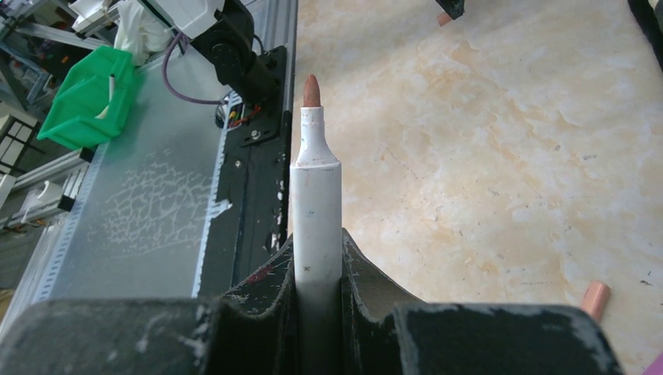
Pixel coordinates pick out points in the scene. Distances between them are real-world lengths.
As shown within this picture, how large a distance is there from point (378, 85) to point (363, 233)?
205 millimetres

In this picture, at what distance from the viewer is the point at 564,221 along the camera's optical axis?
0.276 meters

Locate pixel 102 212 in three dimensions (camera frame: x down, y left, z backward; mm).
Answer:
(41, 418, -610)

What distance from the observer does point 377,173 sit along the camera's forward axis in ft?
1.258

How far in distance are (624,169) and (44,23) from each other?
11.693 ft

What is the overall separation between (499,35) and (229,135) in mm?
397

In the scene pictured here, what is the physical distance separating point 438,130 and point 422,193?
7.7 centimetres

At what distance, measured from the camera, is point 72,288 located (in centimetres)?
54.5

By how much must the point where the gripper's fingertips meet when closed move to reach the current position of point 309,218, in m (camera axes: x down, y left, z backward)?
(-0.013, 0.002, 0.058)

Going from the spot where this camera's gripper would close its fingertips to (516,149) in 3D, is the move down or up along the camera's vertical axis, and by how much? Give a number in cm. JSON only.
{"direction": "up", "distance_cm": 5.9}

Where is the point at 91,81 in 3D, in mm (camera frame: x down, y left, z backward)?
(-235, 522, -726)

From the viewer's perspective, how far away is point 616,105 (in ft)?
0.977

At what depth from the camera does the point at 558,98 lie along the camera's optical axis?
1.066 ft

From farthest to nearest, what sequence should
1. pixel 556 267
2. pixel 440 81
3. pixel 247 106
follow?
1. pixel 247 106
2. pixel 440 81
3. pixel 556 267

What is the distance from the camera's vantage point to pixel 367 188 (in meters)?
0.380

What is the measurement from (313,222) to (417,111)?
0.338 meters

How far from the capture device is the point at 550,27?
1.193ft

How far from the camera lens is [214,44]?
42.1 centimetres

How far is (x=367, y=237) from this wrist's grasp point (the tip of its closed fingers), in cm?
21.0

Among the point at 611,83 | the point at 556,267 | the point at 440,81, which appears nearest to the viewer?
the point at 556,267

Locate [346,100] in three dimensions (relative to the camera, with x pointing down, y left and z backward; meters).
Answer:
(-0.121, -0.020, -0.459)

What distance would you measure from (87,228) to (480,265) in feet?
2.139

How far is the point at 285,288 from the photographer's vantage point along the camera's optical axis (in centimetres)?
8.3

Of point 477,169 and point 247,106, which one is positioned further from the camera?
point 247,106

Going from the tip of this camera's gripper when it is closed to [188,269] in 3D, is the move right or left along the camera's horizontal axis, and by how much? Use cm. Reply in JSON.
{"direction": "left", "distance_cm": 18.6}

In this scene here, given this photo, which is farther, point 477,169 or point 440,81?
point 440,81
